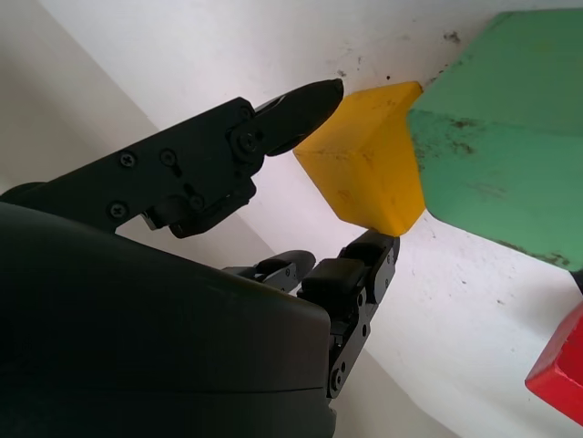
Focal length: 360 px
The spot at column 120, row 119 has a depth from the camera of 63 centimeters.
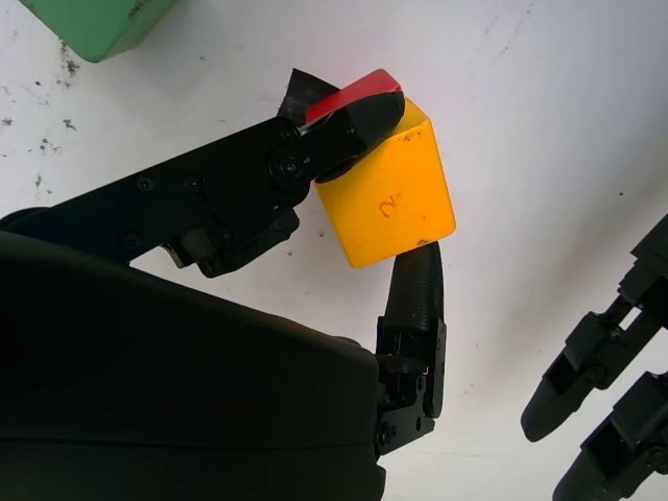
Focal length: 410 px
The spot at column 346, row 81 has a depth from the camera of 22 centimeters.
